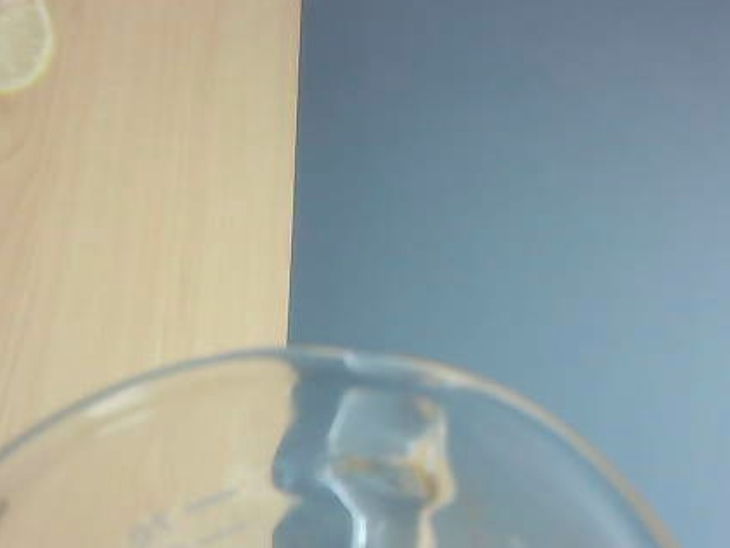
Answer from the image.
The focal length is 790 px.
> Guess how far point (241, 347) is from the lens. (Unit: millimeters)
Roughly 713 mm
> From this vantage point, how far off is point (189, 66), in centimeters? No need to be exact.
Roughly 70 cm
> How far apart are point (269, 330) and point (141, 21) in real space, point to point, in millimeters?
Roughly 295 mm
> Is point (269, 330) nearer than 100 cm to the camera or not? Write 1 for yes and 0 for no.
1
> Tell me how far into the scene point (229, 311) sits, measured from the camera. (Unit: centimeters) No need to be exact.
Roughly 70 cm
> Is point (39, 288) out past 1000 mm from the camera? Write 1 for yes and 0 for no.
0
